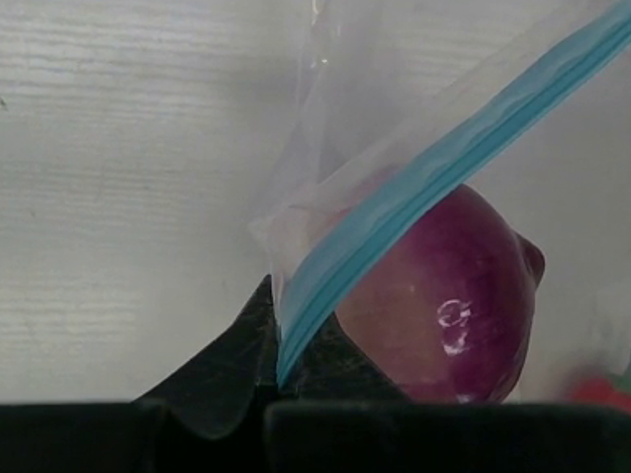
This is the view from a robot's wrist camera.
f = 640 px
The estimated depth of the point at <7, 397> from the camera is 0.269 metres.
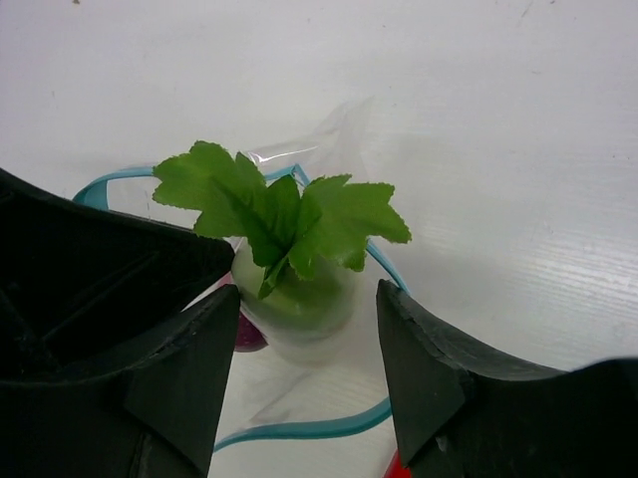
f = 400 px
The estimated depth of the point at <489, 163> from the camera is 0.269 metres.
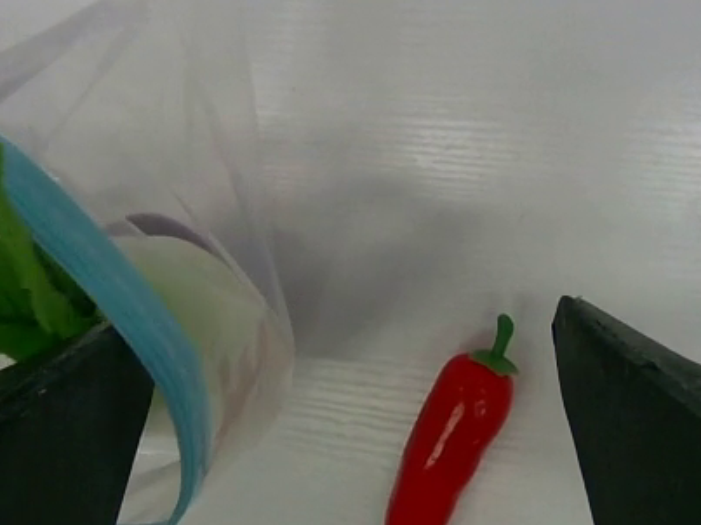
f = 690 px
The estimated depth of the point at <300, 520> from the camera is 0.325 metres.
